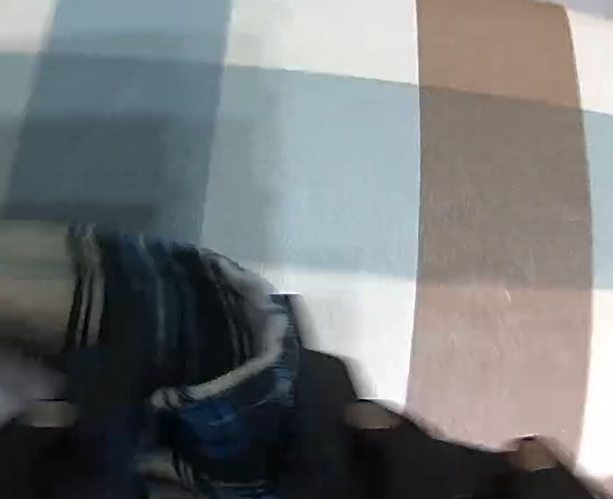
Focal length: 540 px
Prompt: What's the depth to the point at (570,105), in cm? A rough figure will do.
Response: Approx. 16 cm.

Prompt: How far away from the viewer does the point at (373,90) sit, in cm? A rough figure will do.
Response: Approx. 16 cm.

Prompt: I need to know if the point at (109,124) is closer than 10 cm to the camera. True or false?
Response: False.

